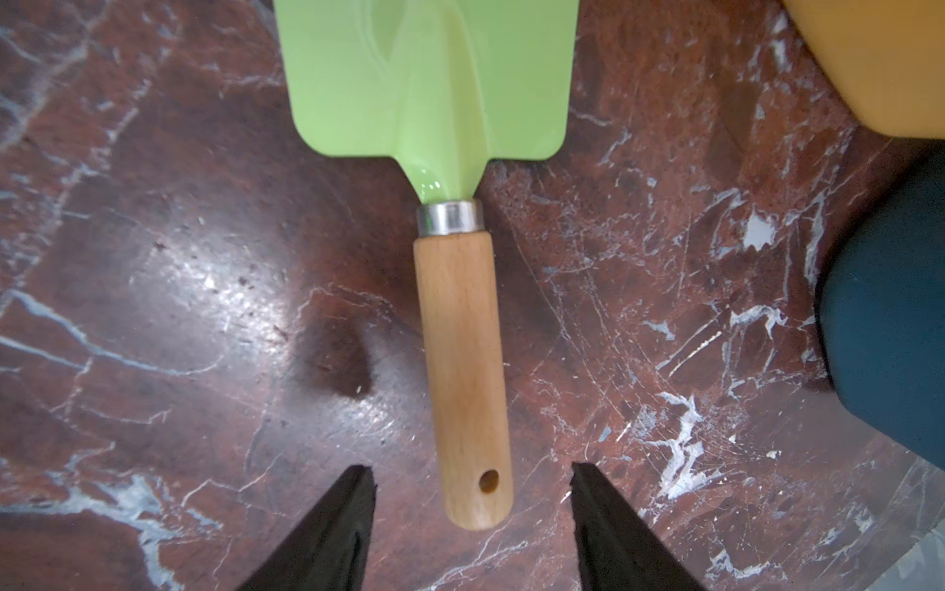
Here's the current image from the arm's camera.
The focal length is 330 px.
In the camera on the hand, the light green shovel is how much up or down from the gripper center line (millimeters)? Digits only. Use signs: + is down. -95
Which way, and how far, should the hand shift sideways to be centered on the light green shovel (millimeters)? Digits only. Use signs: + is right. -10
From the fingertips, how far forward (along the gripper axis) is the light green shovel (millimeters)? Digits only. 34
